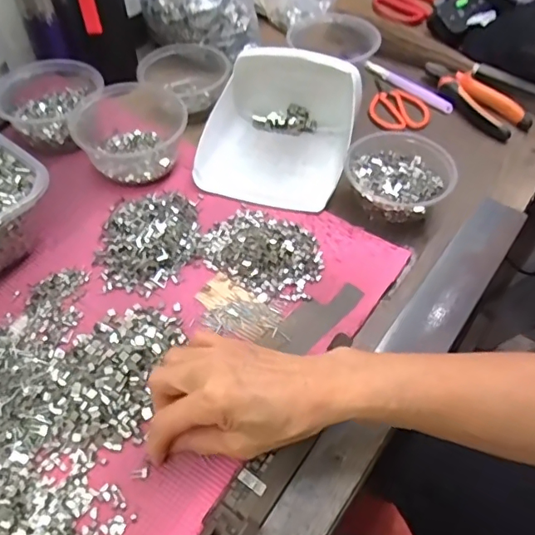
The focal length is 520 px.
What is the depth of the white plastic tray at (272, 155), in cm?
55.2
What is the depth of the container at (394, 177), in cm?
52.3
